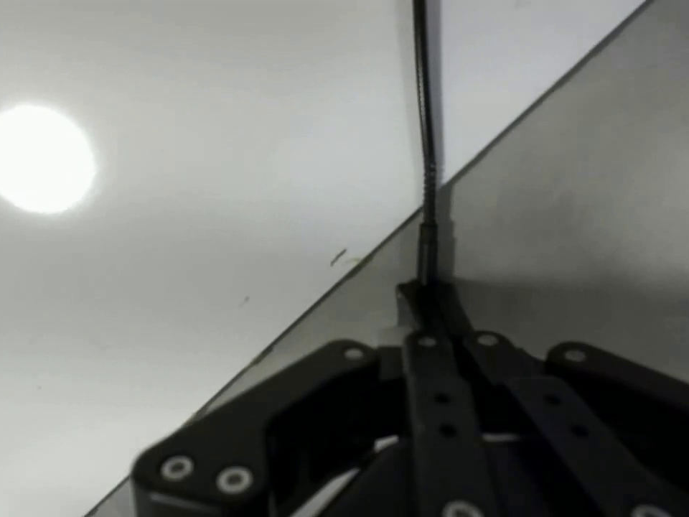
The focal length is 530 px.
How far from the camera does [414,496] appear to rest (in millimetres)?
77

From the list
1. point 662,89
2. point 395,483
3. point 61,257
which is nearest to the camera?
point 395,483

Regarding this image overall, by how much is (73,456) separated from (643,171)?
0.750 feet

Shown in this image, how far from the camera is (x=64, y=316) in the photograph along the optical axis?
7.58 inches

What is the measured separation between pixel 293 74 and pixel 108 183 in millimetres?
73

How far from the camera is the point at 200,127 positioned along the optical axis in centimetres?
17.0

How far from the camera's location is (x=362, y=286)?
0.179m

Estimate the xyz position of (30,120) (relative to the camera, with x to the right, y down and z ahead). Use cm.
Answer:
(-10.5, -4.6, 17.5)

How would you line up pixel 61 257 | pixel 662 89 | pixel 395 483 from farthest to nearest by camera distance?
pixel 61 257
pixel 662 89
pixel 395 483

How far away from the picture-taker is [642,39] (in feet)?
0.494

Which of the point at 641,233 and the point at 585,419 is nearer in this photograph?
the point at 585,419

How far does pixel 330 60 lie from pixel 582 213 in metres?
0.091

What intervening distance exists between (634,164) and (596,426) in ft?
0.324

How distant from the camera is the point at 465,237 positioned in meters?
0.171

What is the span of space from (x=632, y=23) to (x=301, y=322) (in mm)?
135

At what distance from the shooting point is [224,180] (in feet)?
0.571

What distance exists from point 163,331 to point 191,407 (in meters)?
0.031

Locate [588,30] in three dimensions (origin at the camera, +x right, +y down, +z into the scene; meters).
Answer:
(0.069, -0.065, 0.151)

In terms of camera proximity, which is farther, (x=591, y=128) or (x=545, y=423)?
(x=591, y=128)

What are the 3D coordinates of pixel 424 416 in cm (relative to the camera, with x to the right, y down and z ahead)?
(1.4, 2.8, 9.2)

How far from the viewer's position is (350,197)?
0.171 metres

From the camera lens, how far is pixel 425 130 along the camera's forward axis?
15.9 centimetres

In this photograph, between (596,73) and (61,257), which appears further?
(61,257)
